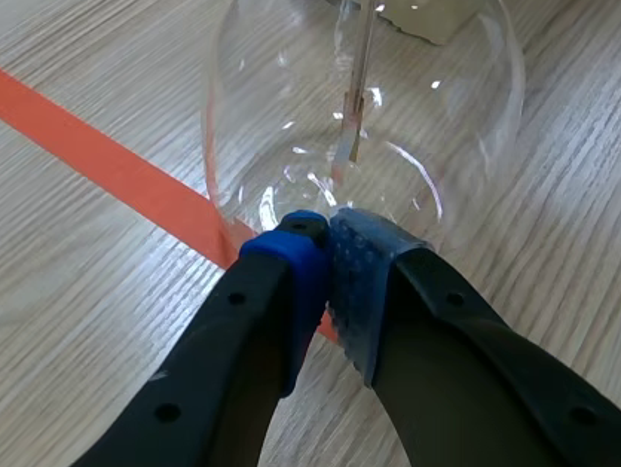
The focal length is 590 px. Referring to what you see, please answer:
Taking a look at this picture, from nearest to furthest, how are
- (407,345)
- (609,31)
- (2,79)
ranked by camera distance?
(407,345)
(2,79)
(609,31)

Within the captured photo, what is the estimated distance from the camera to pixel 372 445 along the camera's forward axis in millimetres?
170

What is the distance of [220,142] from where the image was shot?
16.6 cm

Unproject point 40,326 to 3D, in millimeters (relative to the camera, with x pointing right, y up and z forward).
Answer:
(-87, -30, 185)

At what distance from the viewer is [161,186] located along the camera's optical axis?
219 mm

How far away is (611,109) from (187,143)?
18.0cm

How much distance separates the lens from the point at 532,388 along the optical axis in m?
0.082

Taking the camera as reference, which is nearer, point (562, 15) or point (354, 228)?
point (354, 228)

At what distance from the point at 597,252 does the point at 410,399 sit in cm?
13.1

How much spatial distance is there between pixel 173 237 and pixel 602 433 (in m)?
0.159

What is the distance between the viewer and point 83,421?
169 millimetres

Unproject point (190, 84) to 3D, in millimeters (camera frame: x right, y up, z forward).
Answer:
(-52, 65, 251)

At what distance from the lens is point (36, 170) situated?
22.1 cm

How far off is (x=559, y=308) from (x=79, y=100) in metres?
0.204

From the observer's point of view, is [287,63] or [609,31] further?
[609,31]

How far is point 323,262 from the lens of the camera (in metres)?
0.135

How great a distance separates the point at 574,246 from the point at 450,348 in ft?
0.450

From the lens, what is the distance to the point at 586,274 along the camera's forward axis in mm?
206

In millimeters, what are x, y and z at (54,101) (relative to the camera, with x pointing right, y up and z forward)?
(-109, 56, 242)

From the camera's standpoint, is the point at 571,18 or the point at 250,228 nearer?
the point at 250,228

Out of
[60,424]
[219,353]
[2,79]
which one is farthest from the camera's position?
[2,79]

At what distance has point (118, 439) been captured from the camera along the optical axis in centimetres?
7.1

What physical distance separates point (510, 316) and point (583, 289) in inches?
1.14
